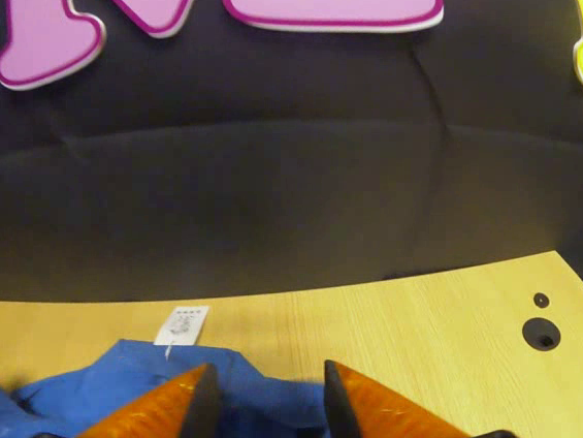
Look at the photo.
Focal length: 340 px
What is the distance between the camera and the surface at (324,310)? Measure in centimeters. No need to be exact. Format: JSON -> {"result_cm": 35}
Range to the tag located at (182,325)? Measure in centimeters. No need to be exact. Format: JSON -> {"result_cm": 34}
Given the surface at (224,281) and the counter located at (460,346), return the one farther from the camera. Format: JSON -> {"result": "surface at (224,281)"}
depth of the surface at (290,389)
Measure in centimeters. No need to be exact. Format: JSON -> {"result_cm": 25}
